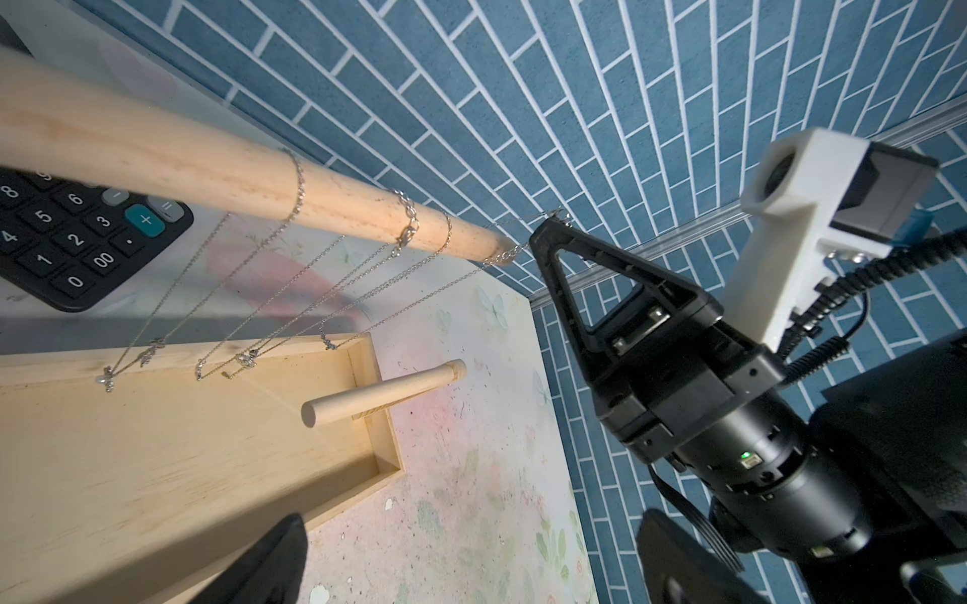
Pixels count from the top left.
<question>In the image from the wrist camera, what shift lines the gripper up on the top dowel @ [209, 172]?</question>
<answer>6.1 cm to the left, then 8.2 cm up.</answer>
<question>How far forward along the gripper's axis does the jewelry display stand @ [156, 445] sit relative to the gripper's fingertips?</question>
<answer>11.3 cm.</answer>
<question>How far in front of the end effector tip, along its axis, is the top dowel @ [209, 172]?</question>
<answer>2.2 cm.</answer>
<question>Is the jewelry display stand @ [156, 445] found on the right side of the jaws from the camera's view?</question>
<answer>No.</answer>
